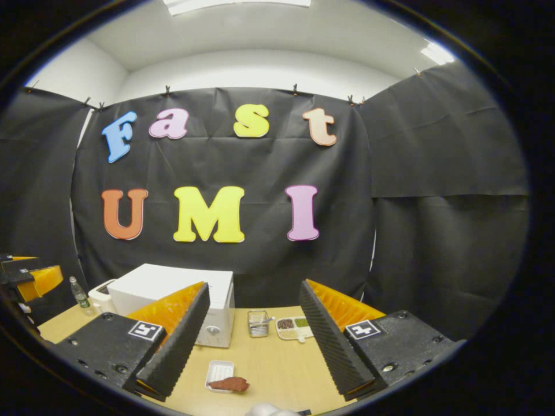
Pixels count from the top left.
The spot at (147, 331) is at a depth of 51 mm.
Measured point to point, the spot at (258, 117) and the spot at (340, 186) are 632 mm apart.
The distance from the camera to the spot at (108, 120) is 707 mm.
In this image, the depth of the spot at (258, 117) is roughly 936 mm.
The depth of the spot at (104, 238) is 721 mm.
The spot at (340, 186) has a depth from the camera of 966 mm.
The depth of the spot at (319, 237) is 941 mm.
